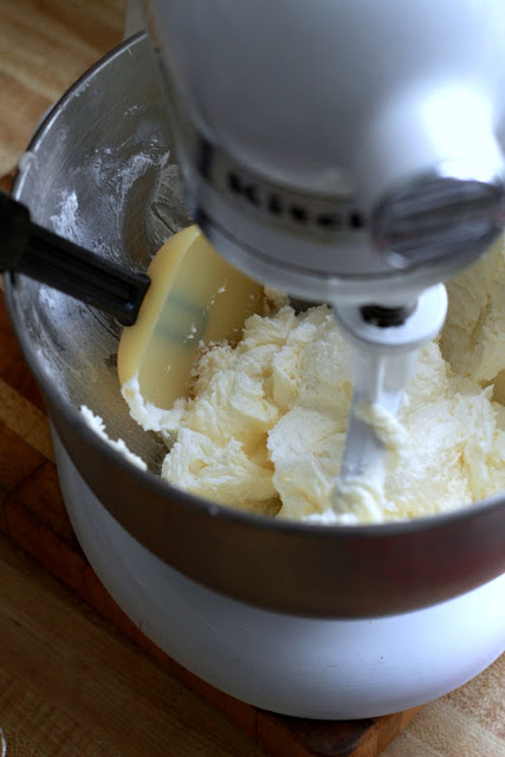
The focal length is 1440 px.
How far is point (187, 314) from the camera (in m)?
0.56
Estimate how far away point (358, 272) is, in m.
0.38
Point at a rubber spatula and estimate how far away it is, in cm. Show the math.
Pixel: (183, 316)
Endpoints: (141, 394), (217, 252)
Apparent span = √((217 - 141)² + (394 - 252)²) = 161 px
Real span ≈ 6.2 cm
Depth = focal length × real span / apparent span = 1440 × 6.2 / 161 = 55.5 cm
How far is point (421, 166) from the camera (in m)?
0.36
